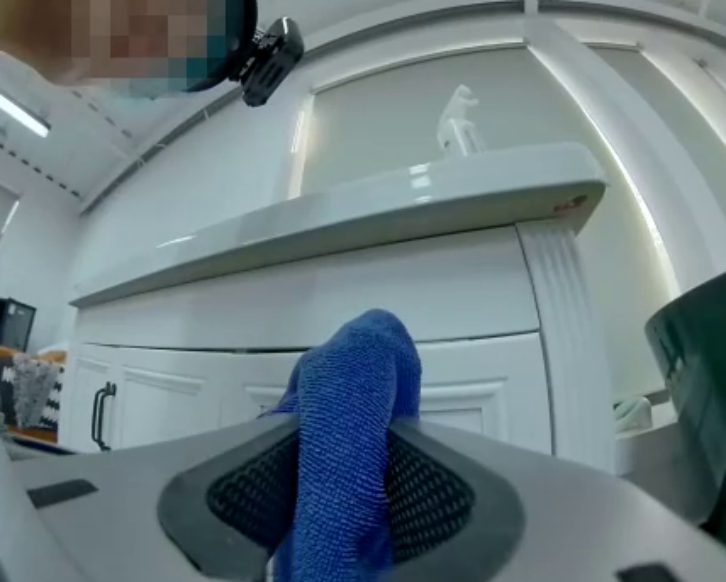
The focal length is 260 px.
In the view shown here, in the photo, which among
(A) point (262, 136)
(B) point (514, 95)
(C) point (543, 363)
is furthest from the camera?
(A) point (262, 136)

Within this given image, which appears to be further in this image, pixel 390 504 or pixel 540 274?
pixel 540 274

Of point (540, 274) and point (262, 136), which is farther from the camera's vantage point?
point (262, 136)

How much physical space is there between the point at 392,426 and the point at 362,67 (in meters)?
2.144

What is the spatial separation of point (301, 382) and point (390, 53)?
2120 mm

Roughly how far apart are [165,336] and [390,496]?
1.176 ft

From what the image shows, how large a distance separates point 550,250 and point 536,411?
12.8 centimetres

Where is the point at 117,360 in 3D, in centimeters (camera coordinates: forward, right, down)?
(32.5, -41.9, 12.3)

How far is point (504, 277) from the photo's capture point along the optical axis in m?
0.197

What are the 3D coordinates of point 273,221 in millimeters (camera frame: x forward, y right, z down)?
(240, -88, -69)

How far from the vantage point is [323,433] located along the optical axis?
0.284 ft

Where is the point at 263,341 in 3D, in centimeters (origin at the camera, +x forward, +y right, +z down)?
(24.6, -10.0, 5.2)

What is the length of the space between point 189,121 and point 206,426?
2.782 metres

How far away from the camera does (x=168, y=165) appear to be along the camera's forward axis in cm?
177.2

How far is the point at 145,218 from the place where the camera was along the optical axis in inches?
62.19

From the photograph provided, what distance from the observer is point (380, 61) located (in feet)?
4.705

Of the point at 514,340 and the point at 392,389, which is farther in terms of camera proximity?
the point at 514,340

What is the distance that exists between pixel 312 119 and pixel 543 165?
1.698m

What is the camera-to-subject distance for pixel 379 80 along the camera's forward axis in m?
1.407

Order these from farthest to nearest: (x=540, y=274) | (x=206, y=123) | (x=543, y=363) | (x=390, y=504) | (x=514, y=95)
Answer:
(x=206, y=123), (x=514, y=95), (x=540, y=274), (x=543, y=363), (x=390, y=504)

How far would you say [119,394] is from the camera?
300mm

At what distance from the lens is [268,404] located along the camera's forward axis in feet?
0.714

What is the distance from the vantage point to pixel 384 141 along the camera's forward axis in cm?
117.4
